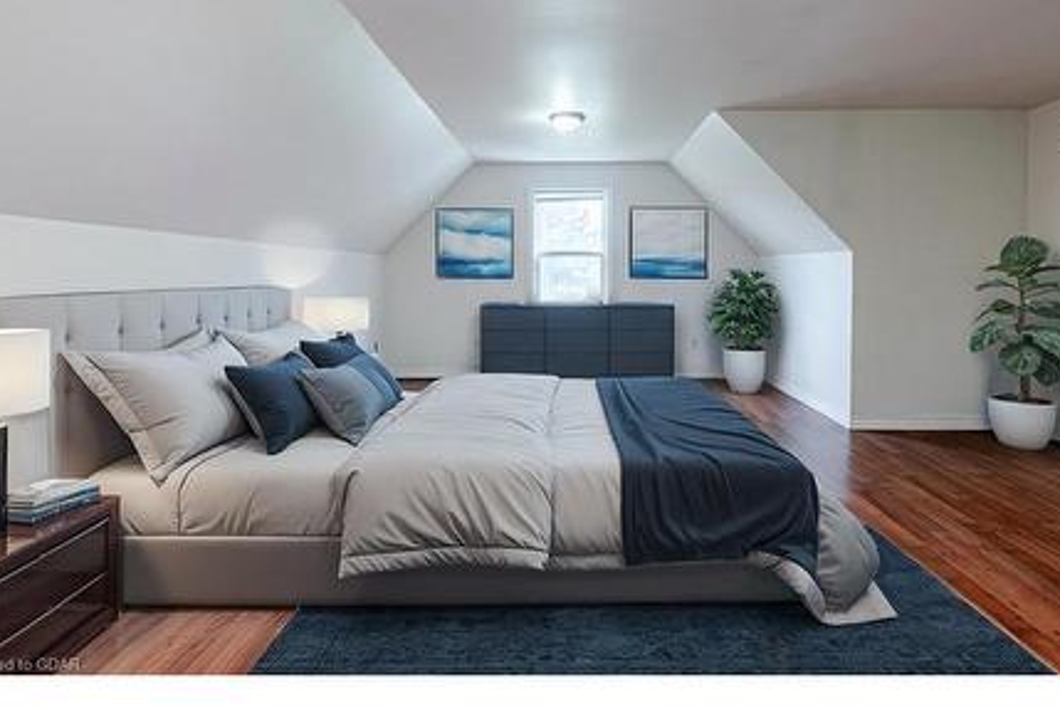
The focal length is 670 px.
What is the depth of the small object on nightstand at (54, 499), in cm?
194.7
